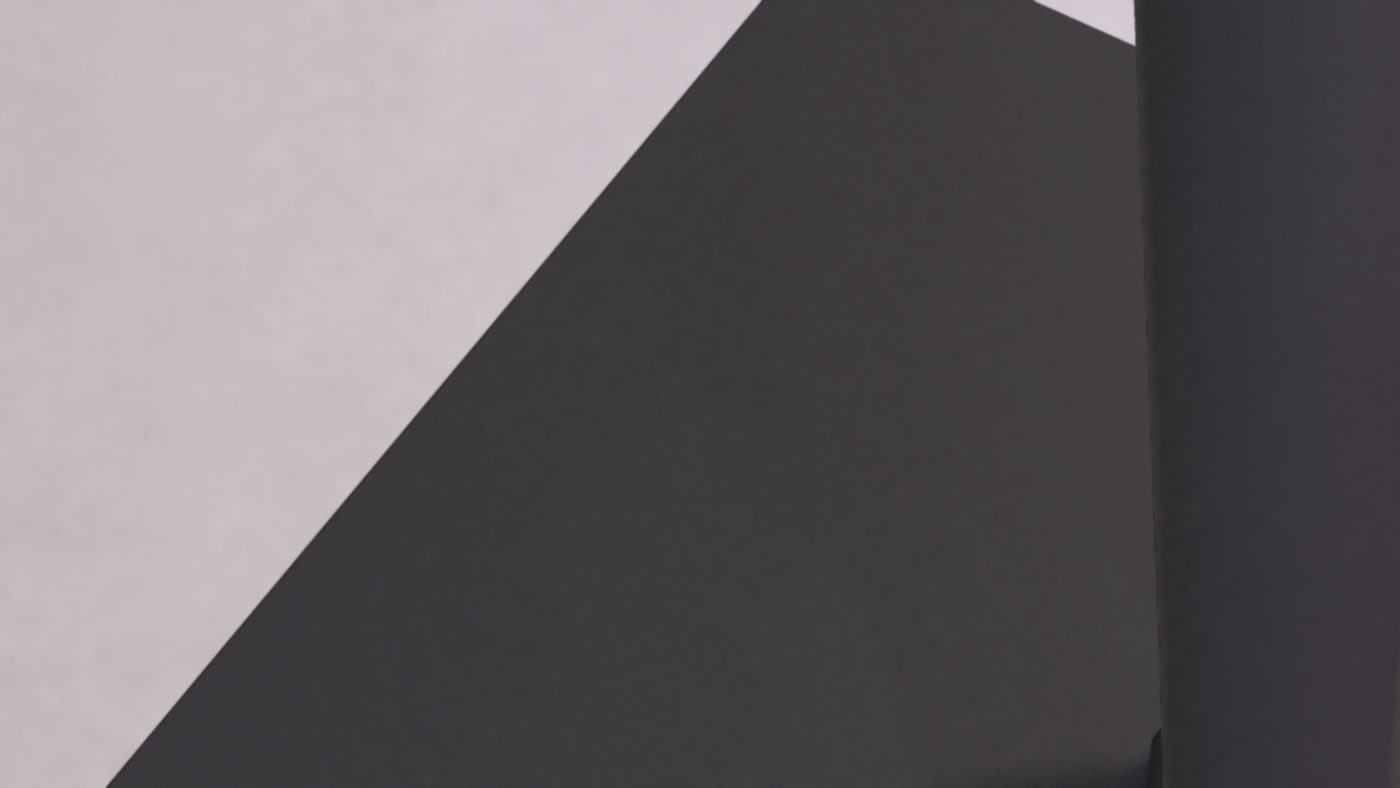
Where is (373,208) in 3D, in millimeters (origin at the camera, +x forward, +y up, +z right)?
(1903, 110, -194)

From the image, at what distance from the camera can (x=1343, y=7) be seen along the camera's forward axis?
17.29 inches

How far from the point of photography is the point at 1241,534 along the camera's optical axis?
21.53 inches

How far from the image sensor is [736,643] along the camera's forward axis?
954 millimetres

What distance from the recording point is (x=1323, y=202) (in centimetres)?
47.2

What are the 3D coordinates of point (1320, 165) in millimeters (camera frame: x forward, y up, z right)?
(466, 33, 90)

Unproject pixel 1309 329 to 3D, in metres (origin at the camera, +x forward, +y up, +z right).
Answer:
(0.496, 0.010, 0.095)

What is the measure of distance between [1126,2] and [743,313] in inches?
40.52

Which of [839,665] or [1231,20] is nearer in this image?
[1231,20]

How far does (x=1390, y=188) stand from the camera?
18.55 inches

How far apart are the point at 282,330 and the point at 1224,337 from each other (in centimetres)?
138.2

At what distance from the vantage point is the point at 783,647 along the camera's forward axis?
3.128ft

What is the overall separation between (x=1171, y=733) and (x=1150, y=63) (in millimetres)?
193

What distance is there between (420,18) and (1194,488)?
1.489 metres

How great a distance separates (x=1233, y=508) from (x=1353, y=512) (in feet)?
0.066

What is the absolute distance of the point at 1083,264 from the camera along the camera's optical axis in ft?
3.407

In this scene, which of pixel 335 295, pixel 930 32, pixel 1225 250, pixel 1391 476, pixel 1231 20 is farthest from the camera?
pixel 335 295

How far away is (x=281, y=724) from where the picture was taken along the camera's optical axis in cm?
93.8

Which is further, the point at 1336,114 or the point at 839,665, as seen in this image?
the point at 839,665

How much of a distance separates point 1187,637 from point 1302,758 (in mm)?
34

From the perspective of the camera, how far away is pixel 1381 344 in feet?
1.643

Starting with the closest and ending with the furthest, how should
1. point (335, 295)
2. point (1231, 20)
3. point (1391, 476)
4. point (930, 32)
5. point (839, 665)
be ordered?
point (1231, 20) → point (1391, 476) → point (839, 665) → point (930, 32) → point (335, 295)

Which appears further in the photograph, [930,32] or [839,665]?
[930,32]
